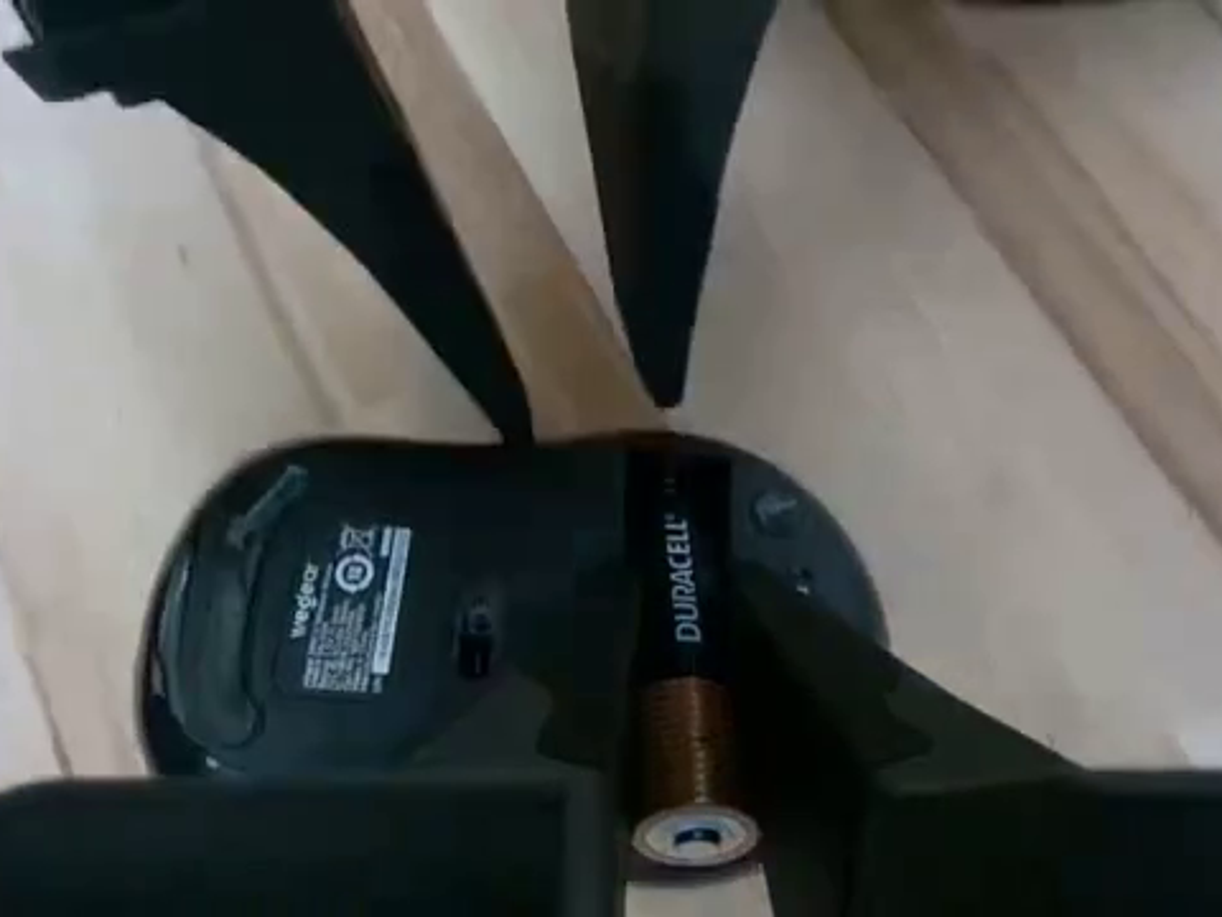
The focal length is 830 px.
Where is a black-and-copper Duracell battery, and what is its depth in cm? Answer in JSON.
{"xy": [696, 831], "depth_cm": 7.9}
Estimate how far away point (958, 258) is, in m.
0.144
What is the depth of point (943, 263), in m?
0.144
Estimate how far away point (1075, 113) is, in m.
0.146
